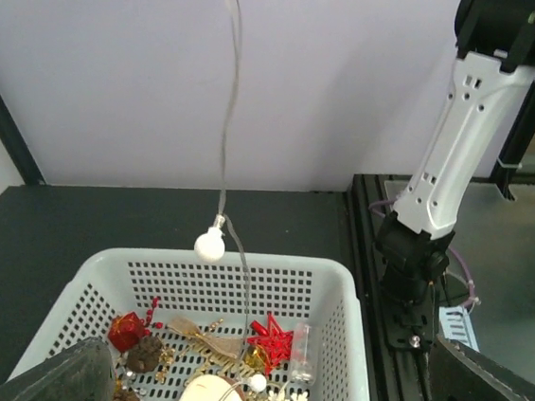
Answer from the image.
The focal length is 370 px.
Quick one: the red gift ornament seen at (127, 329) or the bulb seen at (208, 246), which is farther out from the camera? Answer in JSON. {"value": "red gift ornament"}
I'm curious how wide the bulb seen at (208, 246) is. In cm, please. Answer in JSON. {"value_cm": 1.6}
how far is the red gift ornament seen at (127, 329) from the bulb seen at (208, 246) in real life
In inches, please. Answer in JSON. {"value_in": 13.6}
